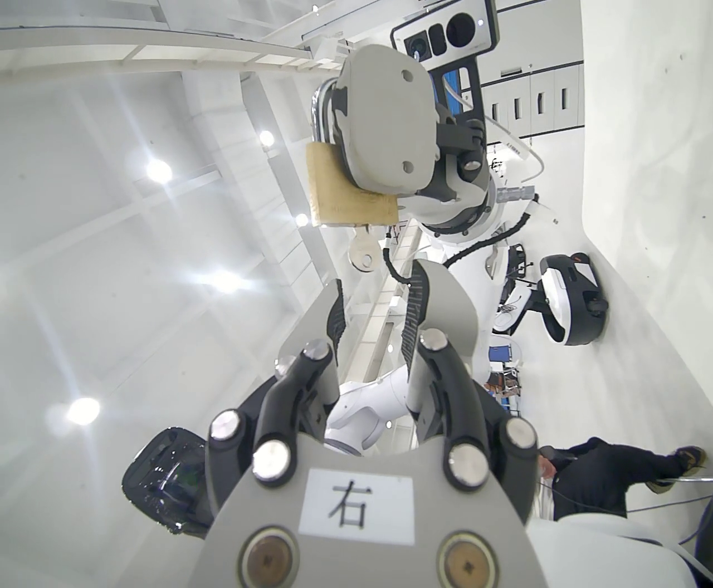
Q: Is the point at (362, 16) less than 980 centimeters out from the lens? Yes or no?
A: yes
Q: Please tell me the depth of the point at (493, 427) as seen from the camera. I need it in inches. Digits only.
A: 3
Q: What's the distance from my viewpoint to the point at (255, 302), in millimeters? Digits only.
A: 3708
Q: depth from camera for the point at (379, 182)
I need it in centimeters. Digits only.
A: 10
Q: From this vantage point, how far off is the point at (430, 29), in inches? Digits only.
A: 6
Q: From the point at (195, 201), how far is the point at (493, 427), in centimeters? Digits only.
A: 367
